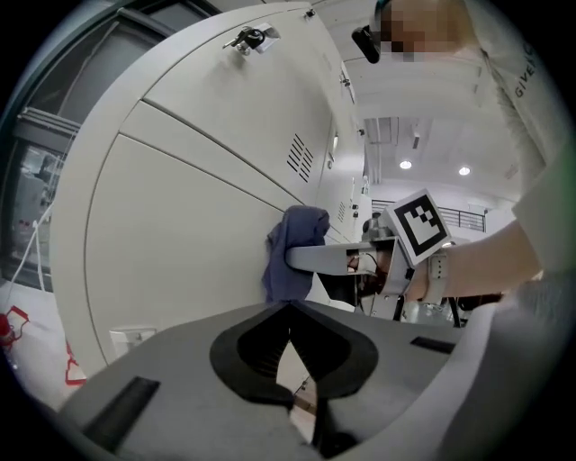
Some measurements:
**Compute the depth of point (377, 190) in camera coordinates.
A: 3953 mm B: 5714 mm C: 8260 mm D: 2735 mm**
B

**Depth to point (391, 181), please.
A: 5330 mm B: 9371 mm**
A

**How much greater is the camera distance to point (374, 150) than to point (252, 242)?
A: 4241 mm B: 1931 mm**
A

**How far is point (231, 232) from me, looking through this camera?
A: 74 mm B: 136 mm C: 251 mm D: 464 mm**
B

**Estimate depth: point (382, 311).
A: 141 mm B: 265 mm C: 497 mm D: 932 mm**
A

